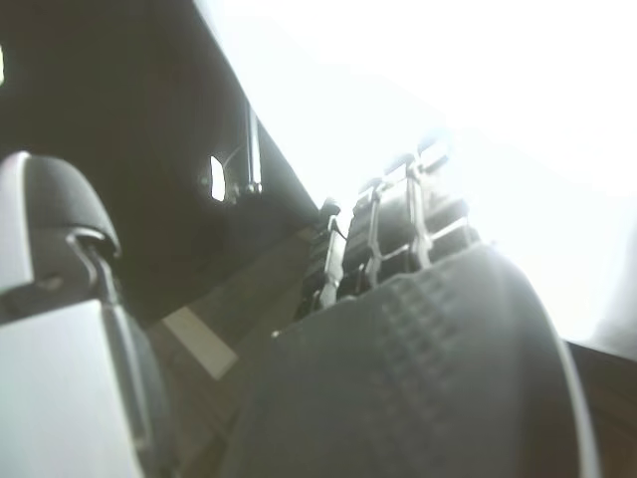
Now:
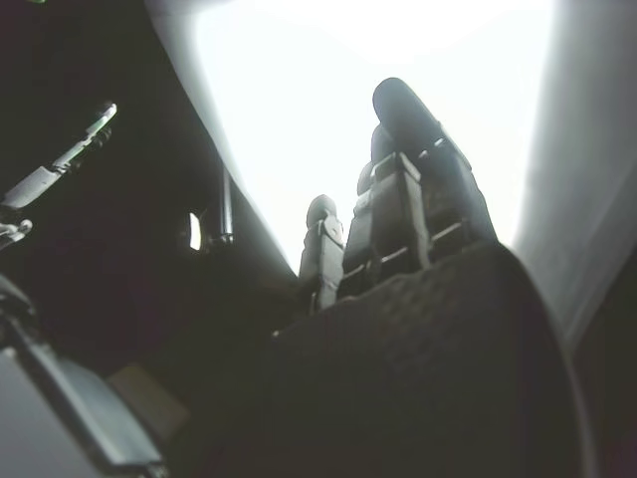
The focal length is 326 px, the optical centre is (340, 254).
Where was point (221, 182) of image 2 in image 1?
[248, 123]
